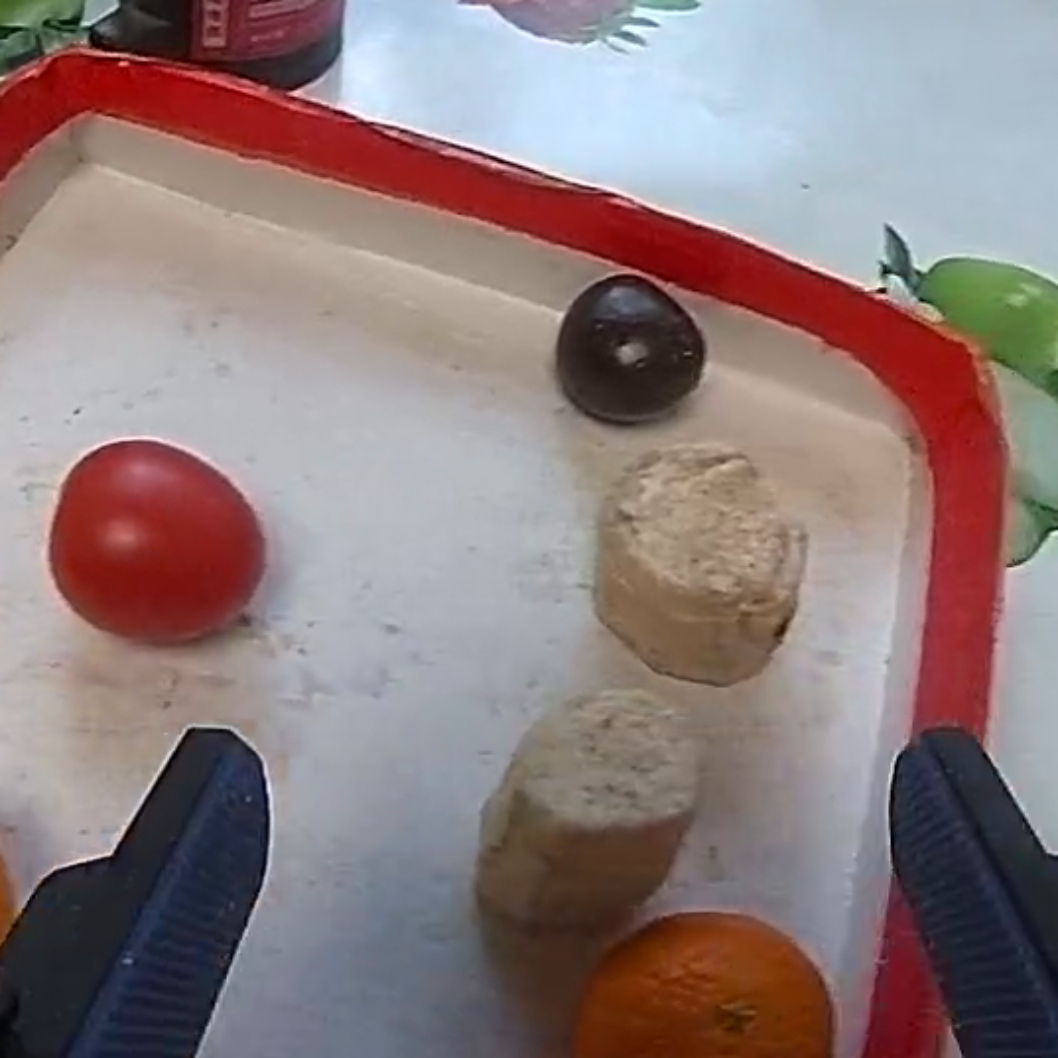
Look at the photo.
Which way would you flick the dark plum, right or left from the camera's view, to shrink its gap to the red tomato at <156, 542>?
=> left
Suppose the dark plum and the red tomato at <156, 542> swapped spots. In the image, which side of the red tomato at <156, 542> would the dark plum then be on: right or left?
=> left
